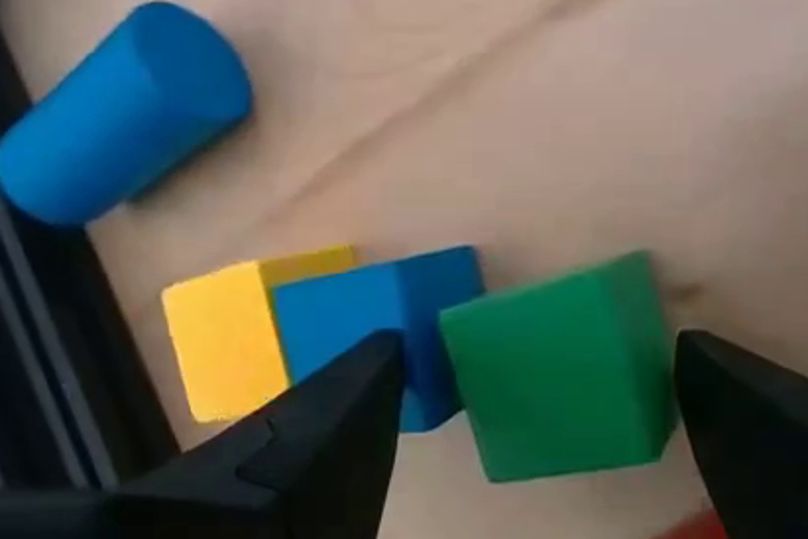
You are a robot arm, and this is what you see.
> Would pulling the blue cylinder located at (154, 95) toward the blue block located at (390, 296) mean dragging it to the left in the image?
no
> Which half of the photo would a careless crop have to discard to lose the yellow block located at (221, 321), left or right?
left
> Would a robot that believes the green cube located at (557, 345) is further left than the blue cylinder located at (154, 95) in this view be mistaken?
yes
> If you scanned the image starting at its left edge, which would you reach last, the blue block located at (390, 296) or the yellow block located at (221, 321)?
the blue block
